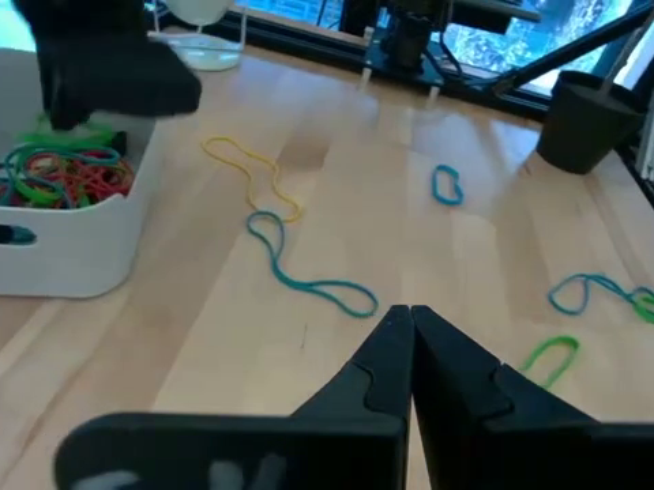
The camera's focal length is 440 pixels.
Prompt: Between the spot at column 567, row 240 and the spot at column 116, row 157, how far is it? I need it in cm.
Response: 44.1 cm.

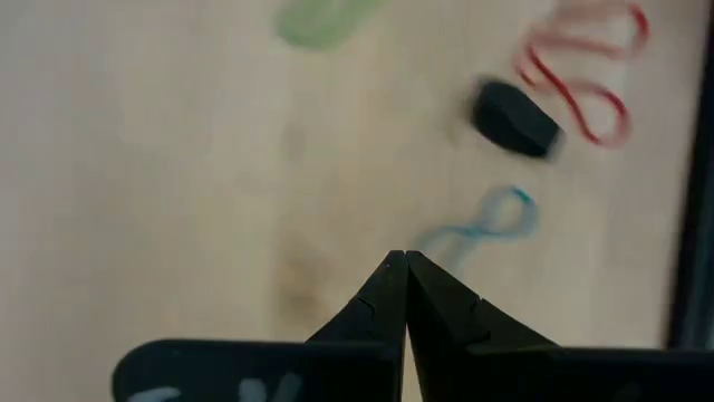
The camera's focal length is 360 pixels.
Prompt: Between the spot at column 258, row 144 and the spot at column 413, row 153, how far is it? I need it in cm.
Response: 8.6 cm.

